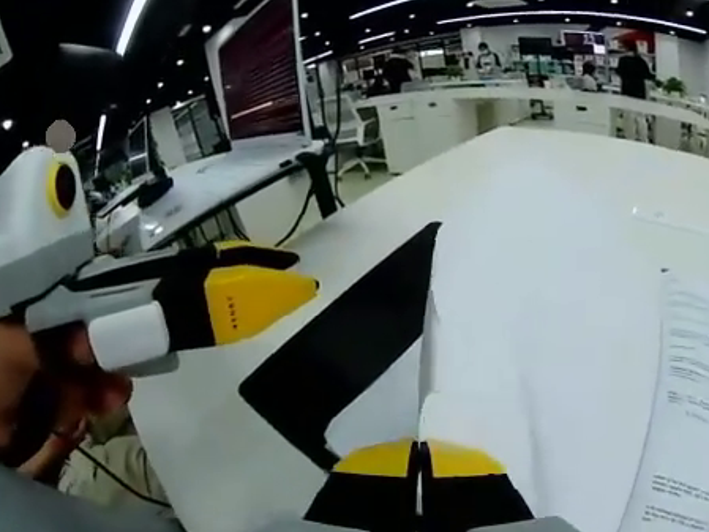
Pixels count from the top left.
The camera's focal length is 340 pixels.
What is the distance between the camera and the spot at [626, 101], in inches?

It's 66.3 inches away.

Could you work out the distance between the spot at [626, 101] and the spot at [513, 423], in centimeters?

Looks like 281.3 centimeters.

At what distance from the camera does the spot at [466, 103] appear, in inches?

94.4 inches from the camera.

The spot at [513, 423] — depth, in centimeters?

It's about 16.6 centimeters away.

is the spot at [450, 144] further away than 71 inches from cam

Yes

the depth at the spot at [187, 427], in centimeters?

It's roughly 24.4 centimeters from the lens.

